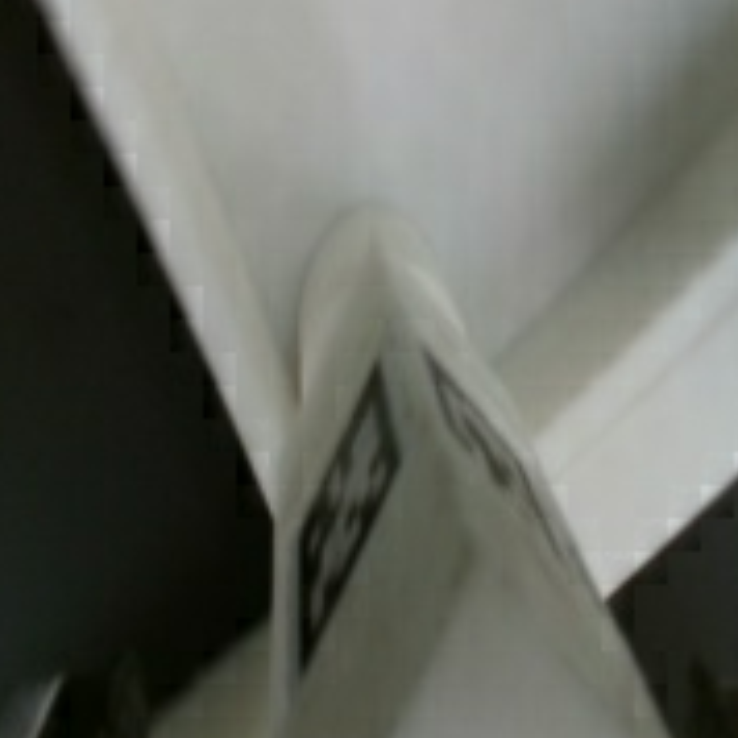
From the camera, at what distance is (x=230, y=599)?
0.166 m

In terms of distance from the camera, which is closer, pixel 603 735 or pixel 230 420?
pixel 603 735

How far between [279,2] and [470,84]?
0.137 feet

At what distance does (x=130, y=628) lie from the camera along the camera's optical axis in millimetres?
166

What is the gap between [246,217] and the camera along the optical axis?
0.143m

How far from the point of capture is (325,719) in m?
0.070

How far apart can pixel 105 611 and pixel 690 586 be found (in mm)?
154

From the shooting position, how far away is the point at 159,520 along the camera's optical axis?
16.1cm

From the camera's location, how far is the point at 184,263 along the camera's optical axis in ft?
0.397

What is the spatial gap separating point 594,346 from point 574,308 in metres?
0.014

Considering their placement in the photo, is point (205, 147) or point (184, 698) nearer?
point (205, 147)

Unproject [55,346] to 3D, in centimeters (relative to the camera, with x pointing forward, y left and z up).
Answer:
(14.7, 7.0, 0.3)

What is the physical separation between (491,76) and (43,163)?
95mm

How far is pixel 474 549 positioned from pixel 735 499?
0.484 feet

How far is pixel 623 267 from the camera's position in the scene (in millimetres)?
150

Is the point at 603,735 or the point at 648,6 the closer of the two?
the point at 603,735

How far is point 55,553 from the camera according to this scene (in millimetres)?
160

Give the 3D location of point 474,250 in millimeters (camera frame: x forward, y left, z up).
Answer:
(150, -24, 15)

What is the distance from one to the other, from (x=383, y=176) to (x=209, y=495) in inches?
2.40

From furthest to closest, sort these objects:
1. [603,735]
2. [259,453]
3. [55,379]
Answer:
[55,379]
[259,453]
[603,735]

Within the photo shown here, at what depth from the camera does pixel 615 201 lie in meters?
0.151

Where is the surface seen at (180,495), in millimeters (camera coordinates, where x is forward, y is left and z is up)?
(159, 46, -17)

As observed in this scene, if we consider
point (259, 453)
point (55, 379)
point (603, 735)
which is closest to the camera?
point (603, 735)
